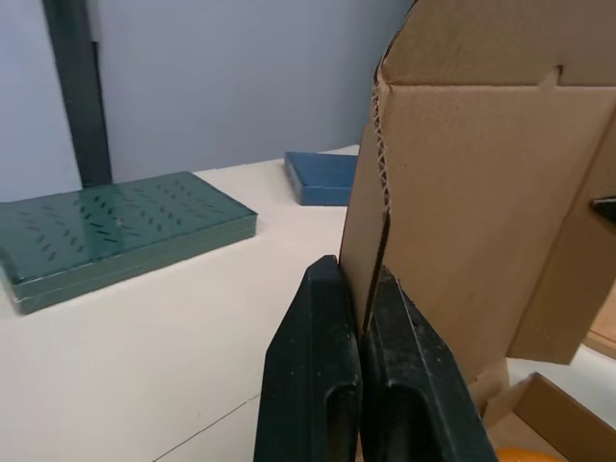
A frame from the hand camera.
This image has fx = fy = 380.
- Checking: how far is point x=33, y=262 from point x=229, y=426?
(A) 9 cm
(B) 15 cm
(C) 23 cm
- C
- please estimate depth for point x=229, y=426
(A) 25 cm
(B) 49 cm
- A
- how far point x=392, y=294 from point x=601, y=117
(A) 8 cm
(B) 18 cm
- B
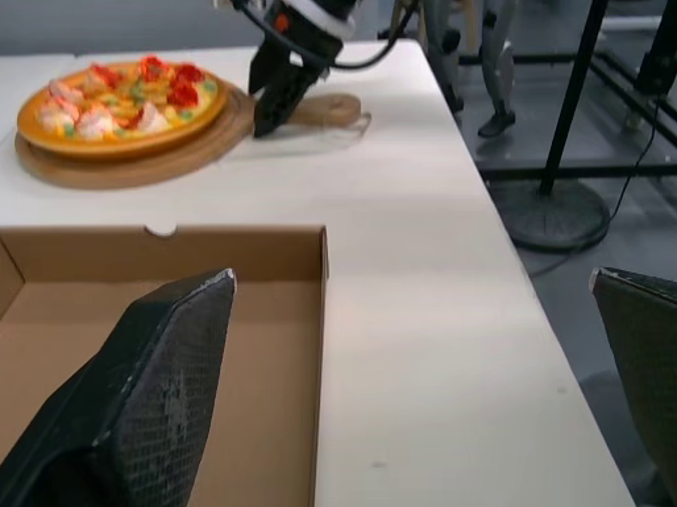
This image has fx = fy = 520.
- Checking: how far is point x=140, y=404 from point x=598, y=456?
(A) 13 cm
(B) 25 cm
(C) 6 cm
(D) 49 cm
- B
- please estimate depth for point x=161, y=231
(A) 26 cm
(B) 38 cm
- B
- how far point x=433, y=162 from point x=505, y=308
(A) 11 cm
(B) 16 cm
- B
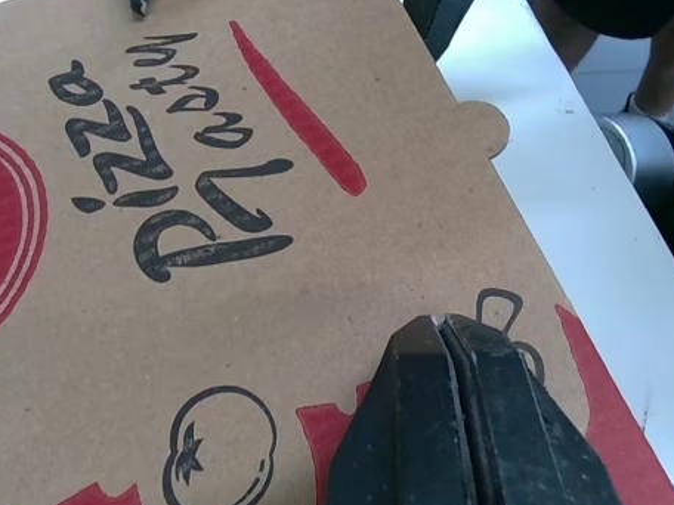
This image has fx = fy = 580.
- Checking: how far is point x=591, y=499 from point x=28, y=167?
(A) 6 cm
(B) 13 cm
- B
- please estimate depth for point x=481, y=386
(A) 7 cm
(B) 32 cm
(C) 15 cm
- A
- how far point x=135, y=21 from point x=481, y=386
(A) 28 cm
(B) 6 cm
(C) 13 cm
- C
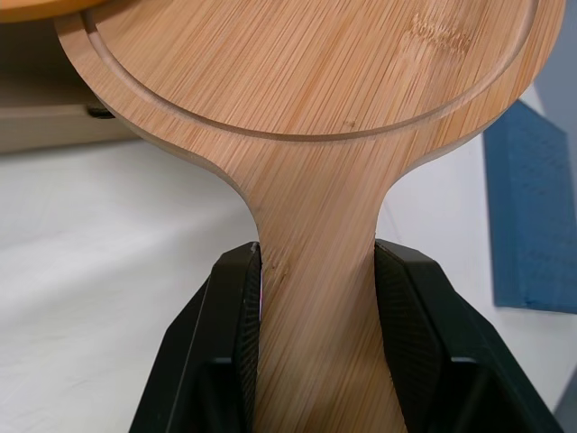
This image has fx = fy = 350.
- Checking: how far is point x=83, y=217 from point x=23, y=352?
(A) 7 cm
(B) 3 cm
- A
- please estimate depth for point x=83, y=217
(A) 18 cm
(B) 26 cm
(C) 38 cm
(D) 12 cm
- A
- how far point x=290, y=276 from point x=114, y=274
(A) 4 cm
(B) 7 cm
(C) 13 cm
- C
